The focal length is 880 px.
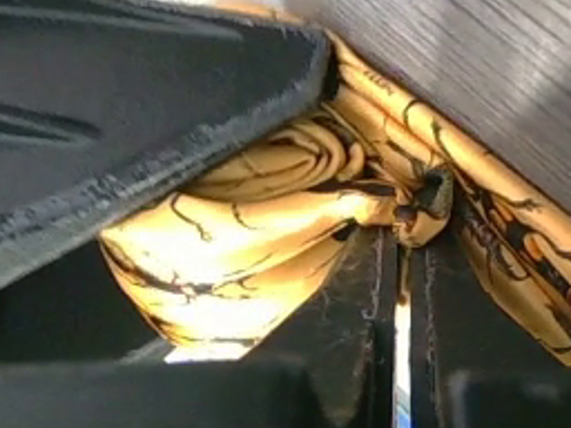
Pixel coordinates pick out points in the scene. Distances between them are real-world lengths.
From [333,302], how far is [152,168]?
0.127 feet

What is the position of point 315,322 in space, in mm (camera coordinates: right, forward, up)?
(4, 97, -12)

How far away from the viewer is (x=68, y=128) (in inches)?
5.21

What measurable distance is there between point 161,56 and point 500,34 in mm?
60

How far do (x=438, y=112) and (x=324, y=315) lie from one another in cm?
4.0

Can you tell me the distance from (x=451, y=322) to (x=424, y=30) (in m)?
0.04

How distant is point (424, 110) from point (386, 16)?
0.02m

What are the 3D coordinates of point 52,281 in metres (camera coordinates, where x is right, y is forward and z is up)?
(-0.044, 0.178, -0.013)

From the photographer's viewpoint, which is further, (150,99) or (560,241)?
(150,99)

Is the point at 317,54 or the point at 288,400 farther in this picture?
the point at 317,54

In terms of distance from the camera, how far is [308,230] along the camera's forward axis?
5.31 inches

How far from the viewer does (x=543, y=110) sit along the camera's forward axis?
98mm

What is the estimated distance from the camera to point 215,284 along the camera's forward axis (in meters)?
0.14

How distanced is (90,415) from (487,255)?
3.68 inches

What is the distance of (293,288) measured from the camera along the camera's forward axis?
142 mm

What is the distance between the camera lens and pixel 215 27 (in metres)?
0.14

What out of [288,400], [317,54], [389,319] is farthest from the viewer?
[317,54]

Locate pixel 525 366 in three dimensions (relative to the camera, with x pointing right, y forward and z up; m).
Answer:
(0.023, 0.083, -0.015)

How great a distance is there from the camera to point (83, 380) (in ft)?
0.12

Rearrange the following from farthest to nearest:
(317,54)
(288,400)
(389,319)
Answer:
1. (317,54)
2. (389,319)
3. (288,400)

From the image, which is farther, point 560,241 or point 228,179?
point 228,179

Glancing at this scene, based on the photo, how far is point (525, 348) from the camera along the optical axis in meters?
0.09

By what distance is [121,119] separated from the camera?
0.13 m
